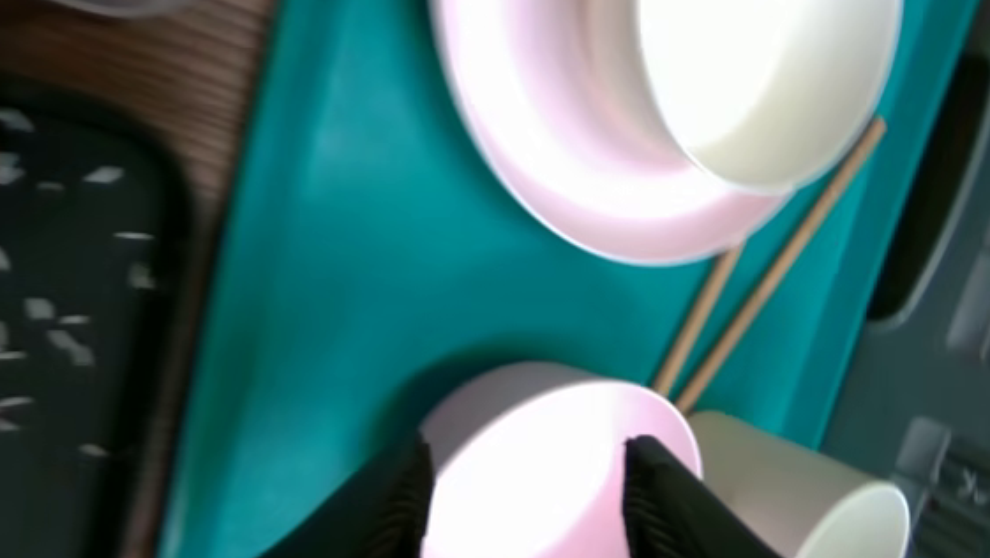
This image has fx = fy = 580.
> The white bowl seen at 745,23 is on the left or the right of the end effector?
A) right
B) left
A)
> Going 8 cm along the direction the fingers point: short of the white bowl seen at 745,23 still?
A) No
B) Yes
B)
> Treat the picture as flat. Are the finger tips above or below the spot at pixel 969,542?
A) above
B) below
A)
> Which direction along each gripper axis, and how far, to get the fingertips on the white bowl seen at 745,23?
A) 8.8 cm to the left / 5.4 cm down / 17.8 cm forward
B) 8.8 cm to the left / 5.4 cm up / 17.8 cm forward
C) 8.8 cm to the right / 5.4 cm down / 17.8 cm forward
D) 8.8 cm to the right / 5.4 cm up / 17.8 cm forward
D)
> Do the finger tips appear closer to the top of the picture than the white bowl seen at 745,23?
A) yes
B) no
B)
